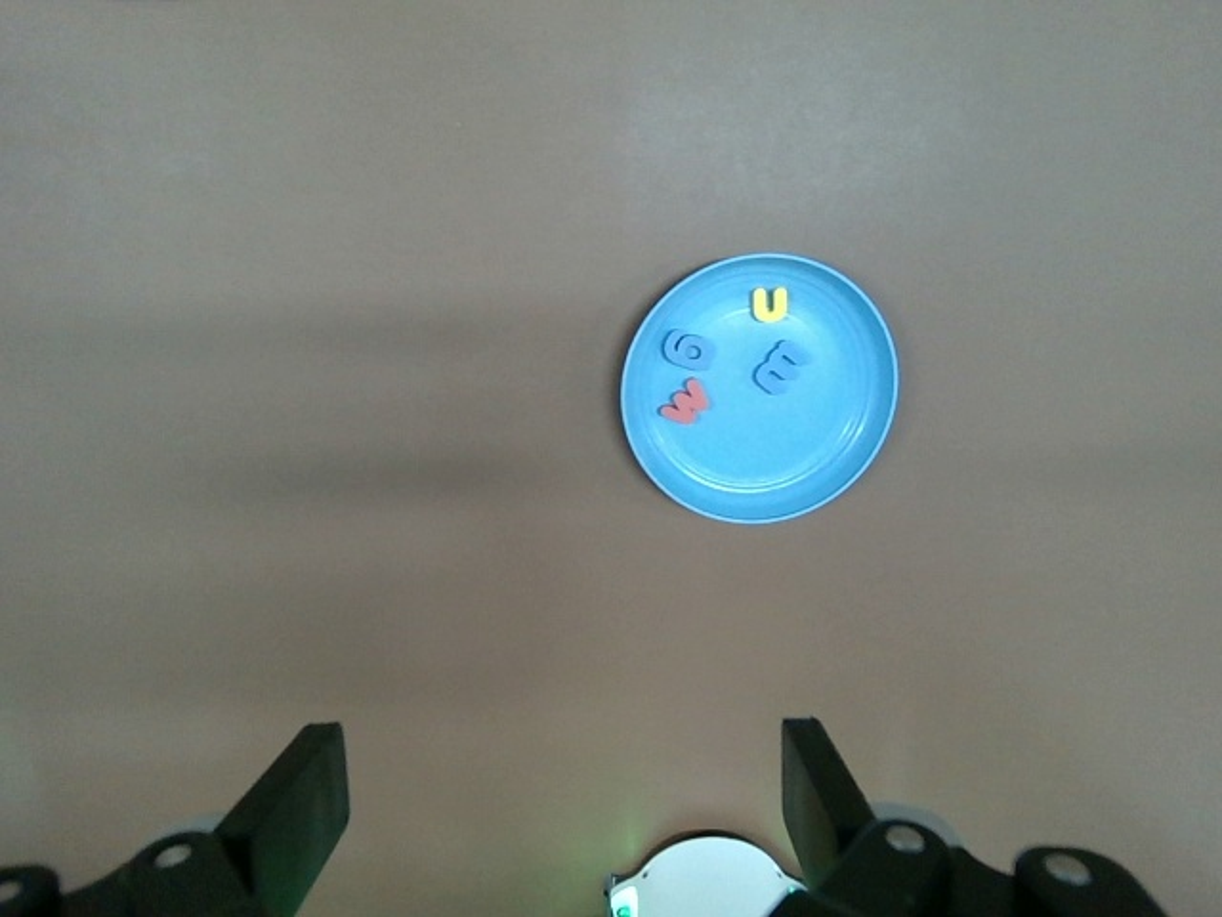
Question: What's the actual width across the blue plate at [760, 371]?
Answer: 7.7 inches

